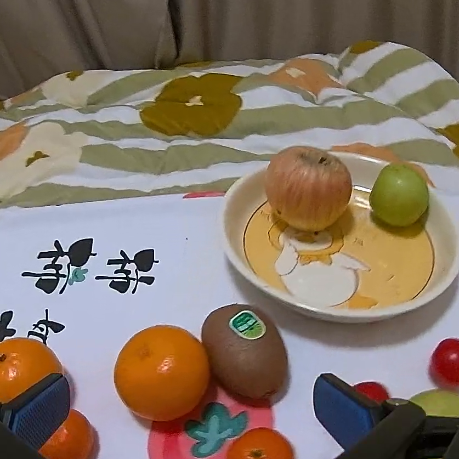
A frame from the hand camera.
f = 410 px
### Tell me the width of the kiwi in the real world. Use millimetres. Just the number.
46

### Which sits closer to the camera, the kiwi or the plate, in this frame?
kiwi

